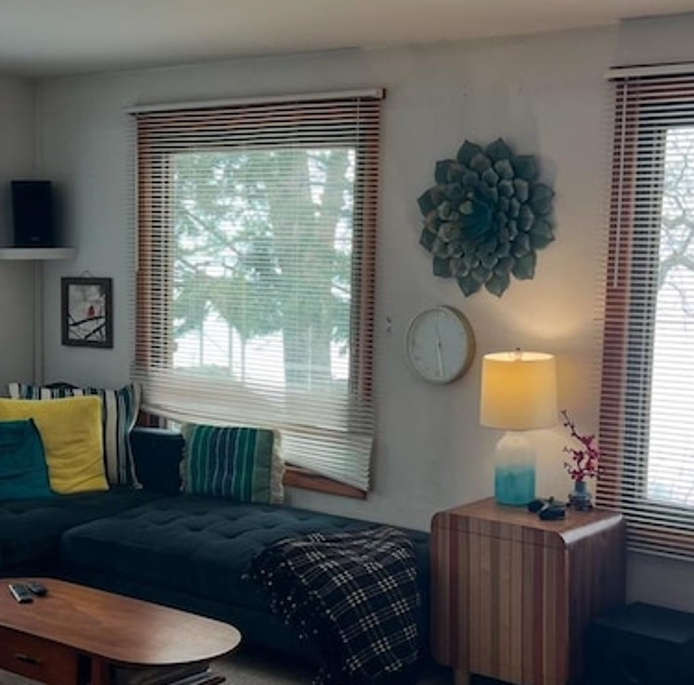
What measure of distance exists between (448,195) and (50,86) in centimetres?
258

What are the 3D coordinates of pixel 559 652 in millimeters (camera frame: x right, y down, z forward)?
(716, 1044, 4077)

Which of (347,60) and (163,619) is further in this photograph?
(347,60)

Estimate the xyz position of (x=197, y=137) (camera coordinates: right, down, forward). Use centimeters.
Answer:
(-71, -97, 575)

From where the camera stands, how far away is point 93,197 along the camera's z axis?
20.4 ft

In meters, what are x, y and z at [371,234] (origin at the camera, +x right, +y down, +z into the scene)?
(0.10, -0.46, 5.14)

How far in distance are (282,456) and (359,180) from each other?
1282 mm

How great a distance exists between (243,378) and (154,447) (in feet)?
1.73

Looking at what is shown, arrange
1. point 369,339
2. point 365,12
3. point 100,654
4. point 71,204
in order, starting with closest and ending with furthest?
point 100,654 → point 365,12 → point 369,339 → point 71,204

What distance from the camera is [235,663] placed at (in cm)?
458

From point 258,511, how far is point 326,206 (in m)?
1.36

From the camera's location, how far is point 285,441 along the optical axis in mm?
5493

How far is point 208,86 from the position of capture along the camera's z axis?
573 cm

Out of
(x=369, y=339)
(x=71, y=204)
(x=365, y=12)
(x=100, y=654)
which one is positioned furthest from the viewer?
(x=71, y=204)

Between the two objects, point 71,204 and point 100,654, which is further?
point 71,204

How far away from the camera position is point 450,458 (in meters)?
4.96

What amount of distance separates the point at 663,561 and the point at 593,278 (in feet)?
3.51

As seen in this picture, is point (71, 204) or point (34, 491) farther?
point (71, 204)

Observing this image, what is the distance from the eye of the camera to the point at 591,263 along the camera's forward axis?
4573 mm

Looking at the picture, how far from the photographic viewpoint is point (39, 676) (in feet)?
12.3

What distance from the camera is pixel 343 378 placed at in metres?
5.31

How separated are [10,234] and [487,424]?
3.05m

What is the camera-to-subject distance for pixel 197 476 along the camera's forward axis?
5.48m
